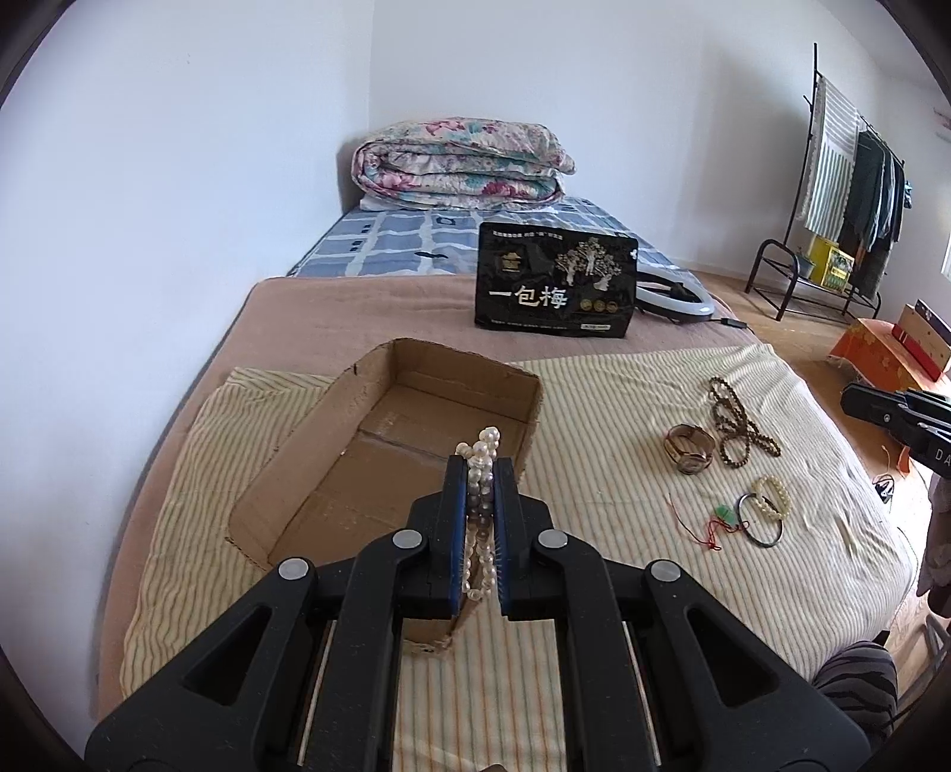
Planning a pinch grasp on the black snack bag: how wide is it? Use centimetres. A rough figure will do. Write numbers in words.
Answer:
Fifteen centimetres.
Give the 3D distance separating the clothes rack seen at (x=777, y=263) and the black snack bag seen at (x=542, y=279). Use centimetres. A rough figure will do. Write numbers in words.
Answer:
Two hundred four centimetres.
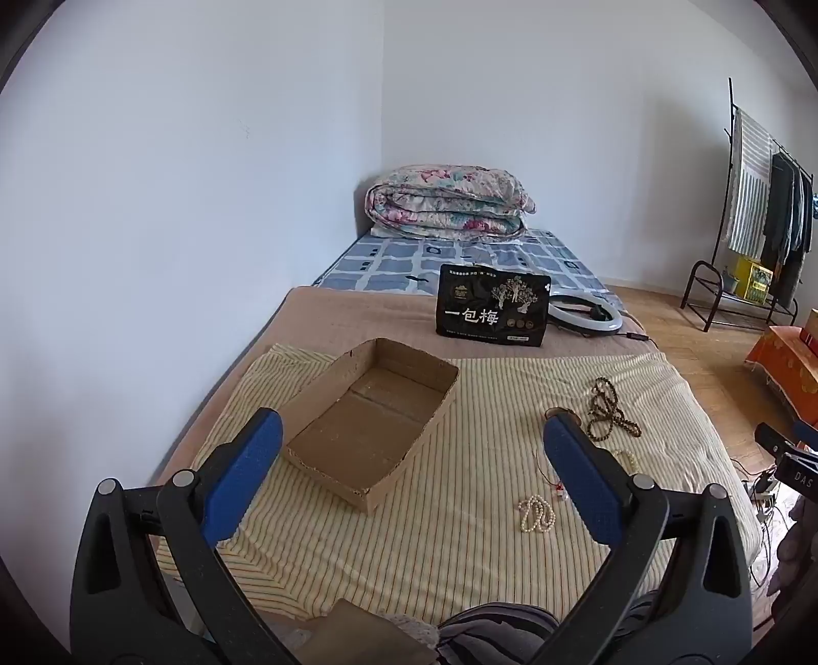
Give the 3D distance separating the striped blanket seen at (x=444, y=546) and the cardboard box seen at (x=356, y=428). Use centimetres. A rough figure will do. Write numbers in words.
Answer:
Twenty-one centimetres.
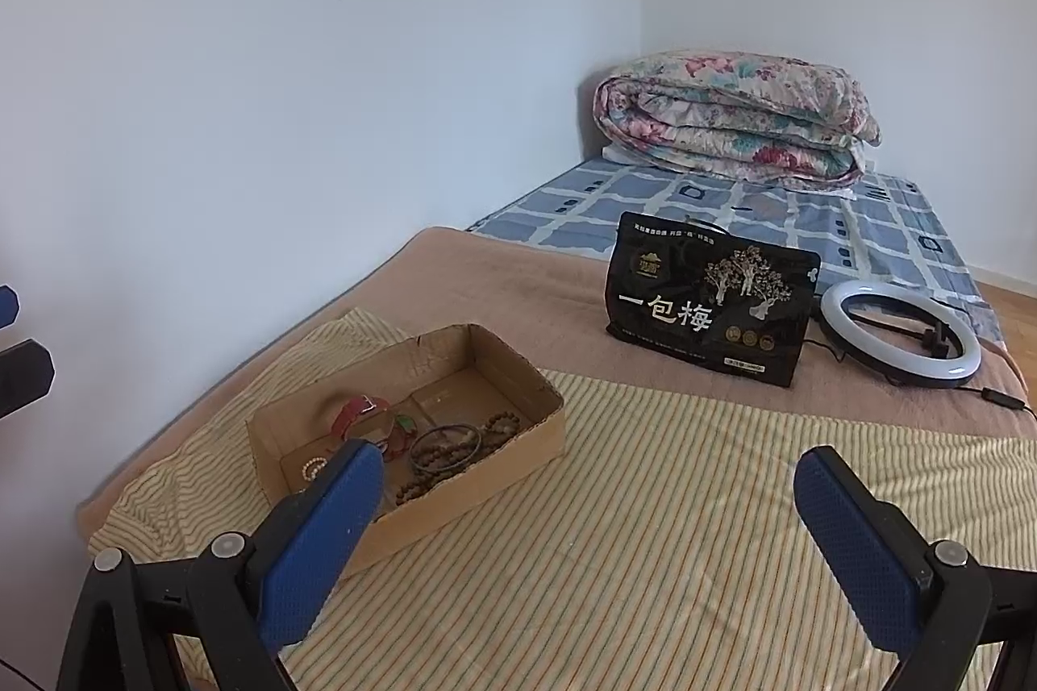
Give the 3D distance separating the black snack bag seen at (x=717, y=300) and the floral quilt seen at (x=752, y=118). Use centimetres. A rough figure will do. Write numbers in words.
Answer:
Eighty centimetres.
